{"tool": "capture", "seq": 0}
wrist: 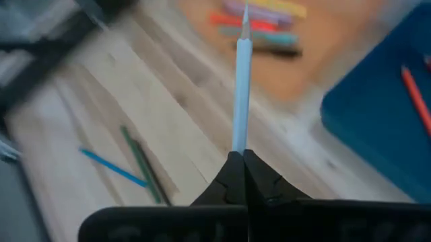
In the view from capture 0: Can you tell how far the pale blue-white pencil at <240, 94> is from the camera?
about 110 millimetres
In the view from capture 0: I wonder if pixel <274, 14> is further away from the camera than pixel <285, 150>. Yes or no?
yes
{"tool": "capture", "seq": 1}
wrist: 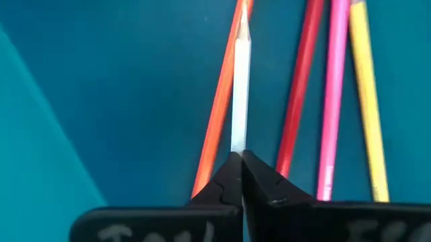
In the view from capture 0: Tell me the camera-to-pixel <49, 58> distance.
about 492 millimetres
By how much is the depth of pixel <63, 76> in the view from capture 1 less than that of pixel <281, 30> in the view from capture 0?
260 millimetres
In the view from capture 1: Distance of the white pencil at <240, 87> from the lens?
about 109 millimetres
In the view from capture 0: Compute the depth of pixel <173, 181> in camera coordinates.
about 348 millimetres
